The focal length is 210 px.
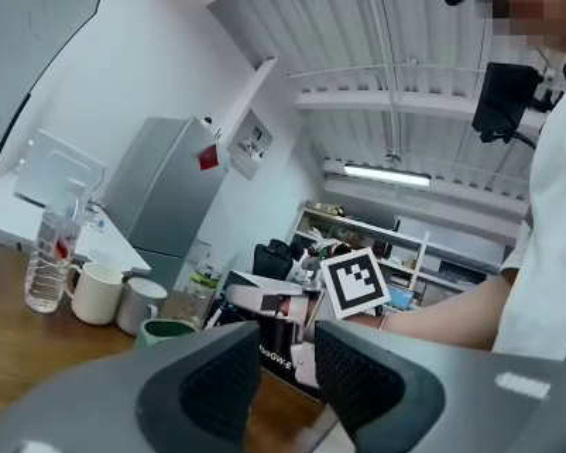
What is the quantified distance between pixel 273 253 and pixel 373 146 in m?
2.268

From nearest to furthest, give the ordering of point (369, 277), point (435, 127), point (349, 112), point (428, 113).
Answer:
point (369, 277) → point (428, 113) → point (435, 127) → point (349, 112)

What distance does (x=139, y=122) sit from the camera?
1421mm

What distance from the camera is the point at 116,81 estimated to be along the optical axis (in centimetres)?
117.2

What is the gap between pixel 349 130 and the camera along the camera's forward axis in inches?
117.20

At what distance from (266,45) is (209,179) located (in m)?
2.004

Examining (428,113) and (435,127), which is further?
(435,127)

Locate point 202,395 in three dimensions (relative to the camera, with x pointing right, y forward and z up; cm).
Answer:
(-2.7, 6.0, -5.9)

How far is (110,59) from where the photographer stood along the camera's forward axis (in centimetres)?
107.7

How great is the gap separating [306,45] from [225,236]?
2394mm

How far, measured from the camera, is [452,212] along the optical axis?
118.57 inches

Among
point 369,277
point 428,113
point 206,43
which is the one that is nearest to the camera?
point 369,277

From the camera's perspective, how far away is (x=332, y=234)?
3.540 m

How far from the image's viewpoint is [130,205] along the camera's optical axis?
1.128m

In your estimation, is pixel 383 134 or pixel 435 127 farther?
pixel 383 134

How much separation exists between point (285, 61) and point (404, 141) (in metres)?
1.960

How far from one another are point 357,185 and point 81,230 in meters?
3.947

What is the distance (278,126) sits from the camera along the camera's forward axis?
2.646 m

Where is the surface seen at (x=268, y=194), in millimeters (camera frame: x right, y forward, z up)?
(-192, 2863, 443)

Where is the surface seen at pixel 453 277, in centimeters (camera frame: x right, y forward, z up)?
(271.6, 282.9, -81.7)

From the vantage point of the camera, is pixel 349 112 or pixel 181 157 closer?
pixel 181 157

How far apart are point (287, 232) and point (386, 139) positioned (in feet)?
6.862

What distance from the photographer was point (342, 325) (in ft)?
0.281
